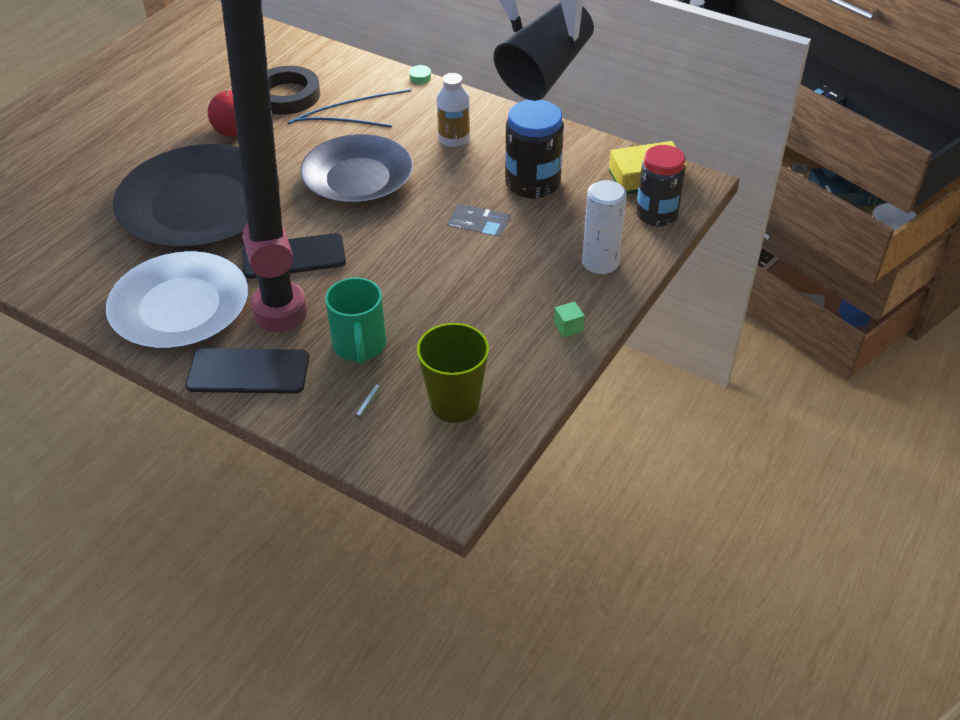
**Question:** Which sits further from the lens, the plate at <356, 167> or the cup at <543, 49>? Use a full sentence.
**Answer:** Ranking the cup at <543, 49> and the plate at <356, 167> by depth, the farther comes out as the plate.

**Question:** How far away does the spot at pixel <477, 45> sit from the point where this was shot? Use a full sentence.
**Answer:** The spot at pixel <477, 45> is at a depth of 6.8 ft.

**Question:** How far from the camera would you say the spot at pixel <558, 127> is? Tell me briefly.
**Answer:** The spot at pixel <558, 127> sits 5.3 ft from the camera.

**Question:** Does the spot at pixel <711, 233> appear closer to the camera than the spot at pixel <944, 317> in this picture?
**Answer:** yes

